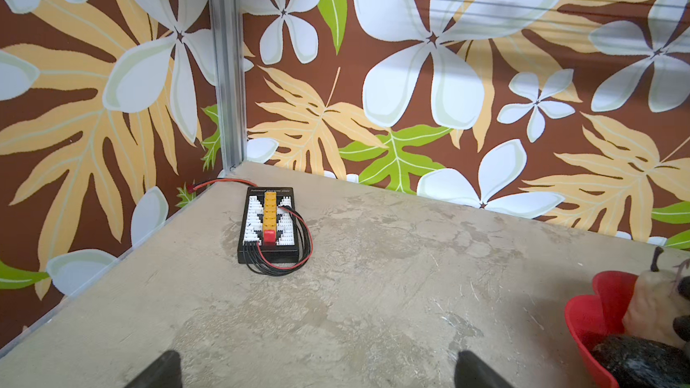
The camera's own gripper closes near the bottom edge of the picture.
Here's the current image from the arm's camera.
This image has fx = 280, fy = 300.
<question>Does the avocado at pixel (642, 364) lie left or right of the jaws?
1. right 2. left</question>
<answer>1</answer>
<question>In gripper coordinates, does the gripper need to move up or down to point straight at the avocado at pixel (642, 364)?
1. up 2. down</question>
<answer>2</answer>
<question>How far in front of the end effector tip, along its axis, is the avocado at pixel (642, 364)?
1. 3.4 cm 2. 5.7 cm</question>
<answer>2</answer>
